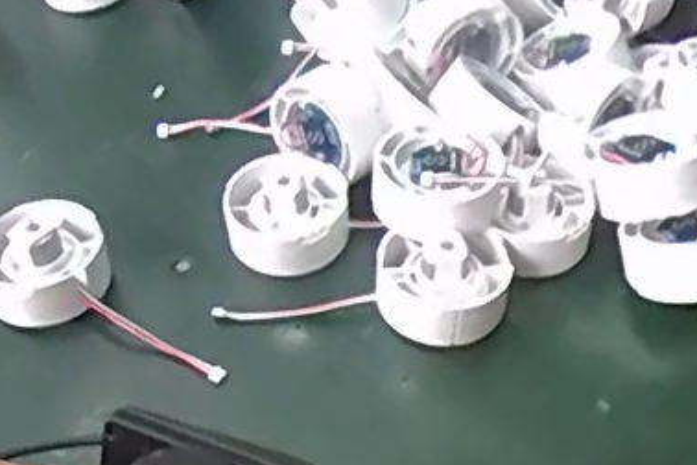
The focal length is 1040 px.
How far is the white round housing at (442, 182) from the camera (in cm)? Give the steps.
Edges: (371, 190), (505, 190)
Actual size ≈ 5.8 cm
Apparent size = 505 - 371 = 134 px
Distance = focal length × actual size / apparent size = 1040 × 5.8 / 134 = 45.0 cm
